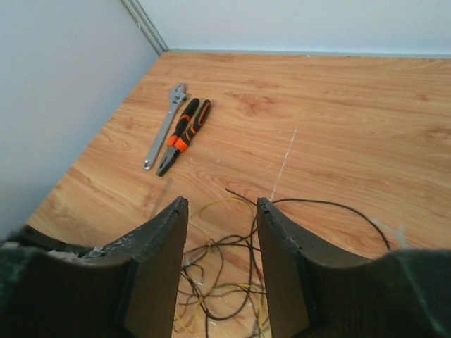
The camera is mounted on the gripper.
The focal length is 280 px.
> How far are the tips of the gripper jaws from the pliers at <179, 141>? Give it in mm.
432
